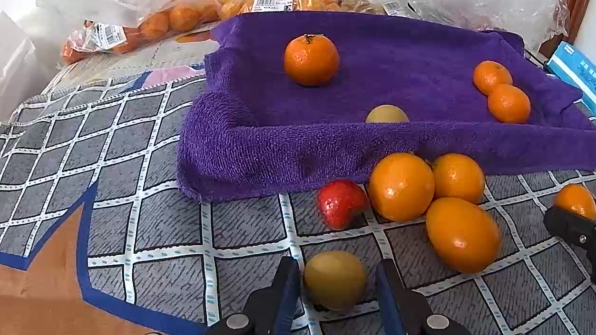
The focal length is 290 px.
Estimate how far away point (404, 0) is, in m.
0.312
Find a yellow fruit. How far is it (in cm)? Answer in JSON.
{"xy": [335, 275], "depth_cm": 10.6}
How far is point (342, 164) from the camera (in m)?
0.144
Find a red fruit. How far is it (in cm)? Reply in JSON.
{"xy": [343, 200], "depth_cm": 13.0}
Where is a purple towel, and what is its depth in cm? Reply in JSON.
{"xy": [261, 134], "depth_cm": 12.3}
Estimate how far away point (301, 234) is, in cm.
13.5
